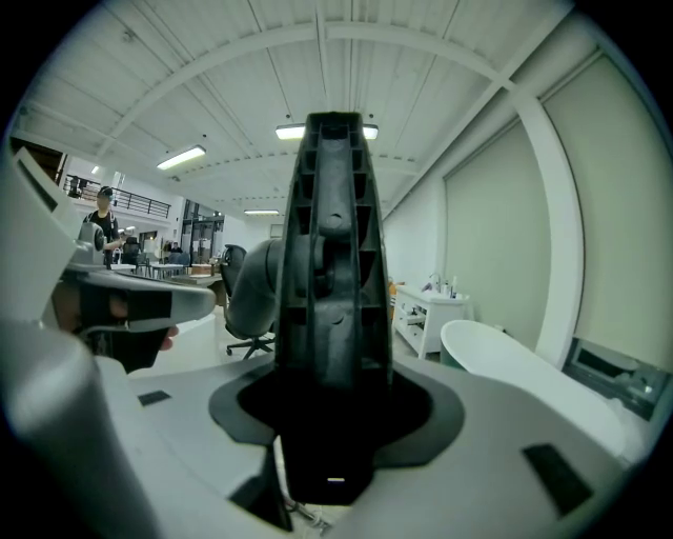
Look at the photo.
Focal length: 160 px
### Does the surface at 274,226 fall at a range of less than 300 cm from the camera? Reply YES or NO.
NO

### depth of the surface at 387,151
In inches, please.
83.9 in

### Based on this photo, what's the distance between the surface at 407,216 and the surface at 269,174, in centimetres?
312.0 cm

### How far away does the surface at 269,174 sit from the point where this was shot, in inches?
116.2 in

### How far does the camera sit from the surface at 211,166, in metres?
2.355 m

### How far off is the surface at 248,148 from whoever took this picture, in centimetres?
207.3 cm

